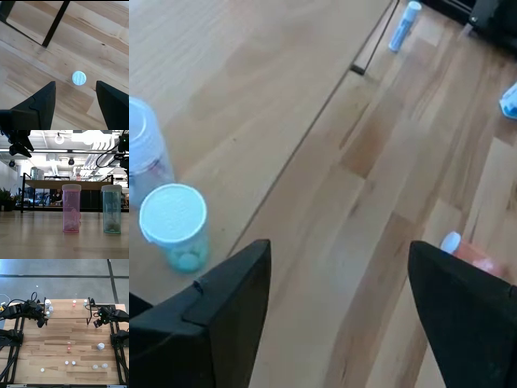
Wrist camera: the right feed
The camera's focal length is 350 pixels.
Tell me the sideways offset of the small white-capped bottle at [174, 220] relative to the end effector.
Estimate: 67 millimeters left.

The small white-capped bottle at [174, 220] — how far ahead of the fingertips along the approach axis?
Roughly 33 millimeters ahead of the tips.

